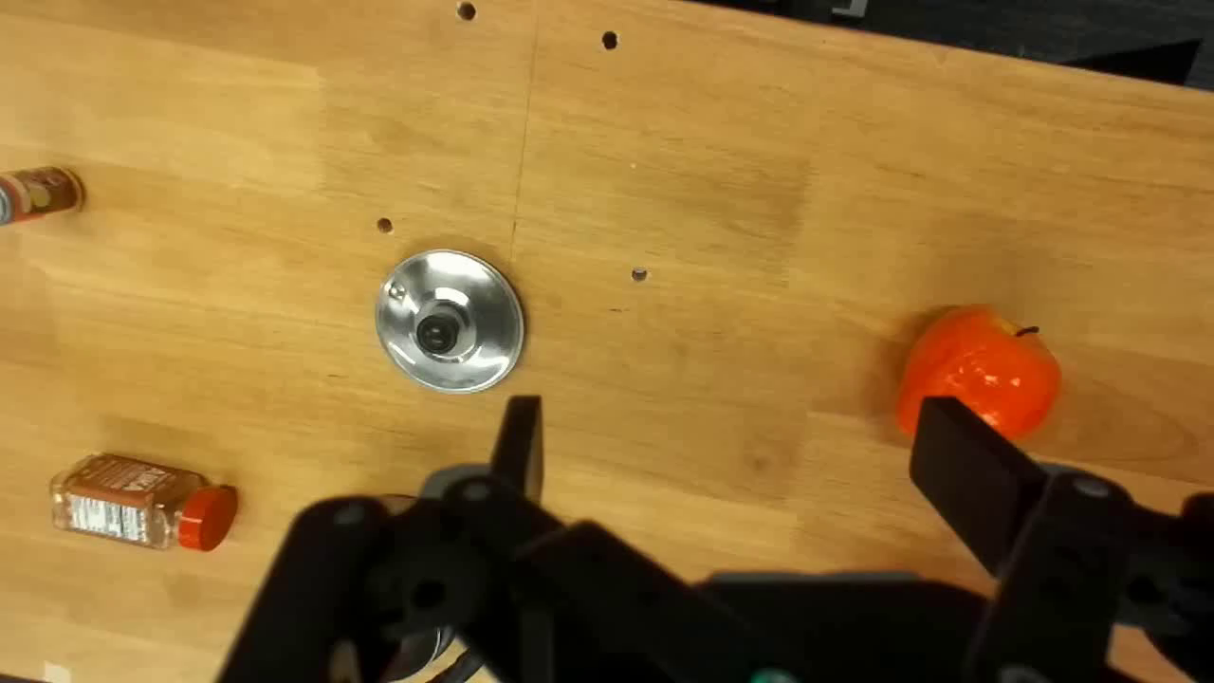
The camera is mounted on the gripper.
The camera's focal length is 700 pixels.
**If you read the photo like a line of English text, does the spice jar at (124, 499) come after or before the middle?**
before

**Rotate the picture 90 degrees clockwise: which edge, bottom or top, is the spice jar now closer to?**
top

